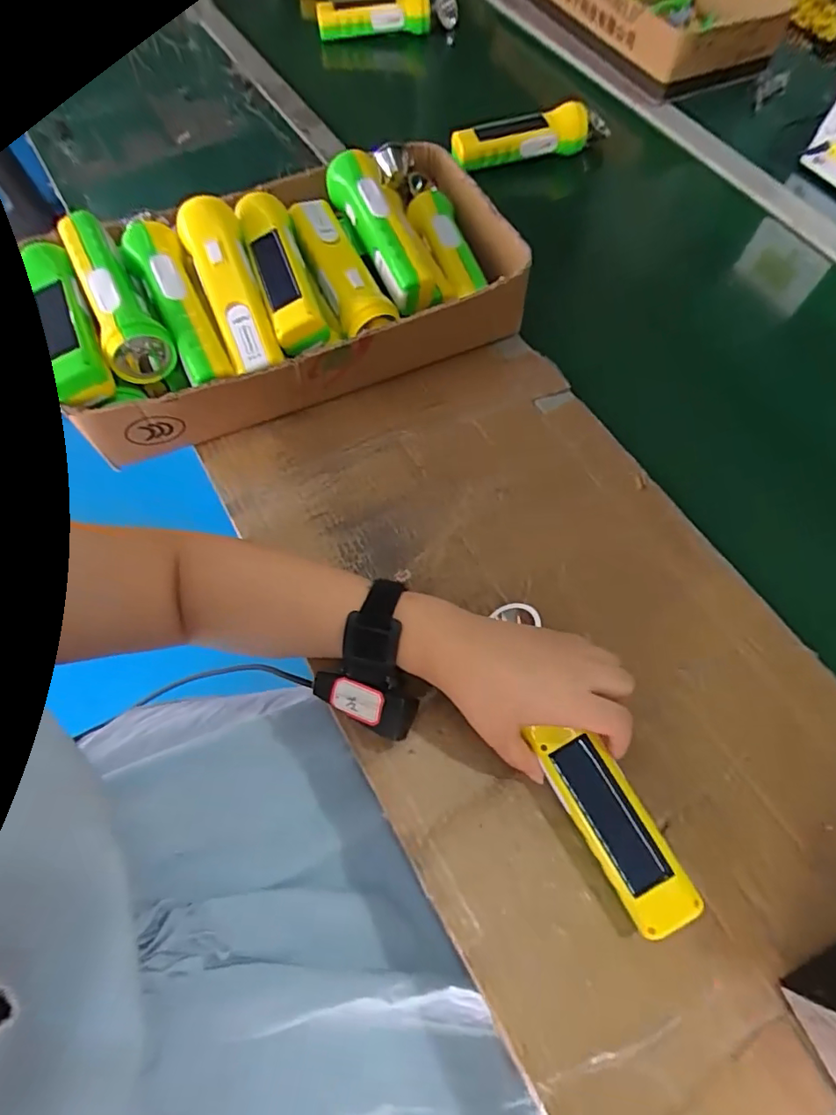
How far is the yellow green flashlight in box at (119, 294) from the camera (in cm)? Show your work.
Endpoints: (71, 212), (157, 385)
Real size ≈ 16.1 cm
Size in pixels = √((157 - 71)² + (385 - 212)²) = 193 px
Focal length ≈ 540 px
Distance from the camera = focal length · real size / size in pixels = 540 · 16.1 / 193 = 45.0 cm
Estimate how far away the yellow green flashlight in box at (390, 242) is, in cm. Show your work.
Endpoints: (335, 155), (430, 307)
Real size ≈ 16.5 cm
Size in pixels = √((430 - 335)² + (307 - 155)²) = 179 px
Distance from the camera = focal length · real size / size in pixels = 540 · 16.5 / 179 = 49.8 cm
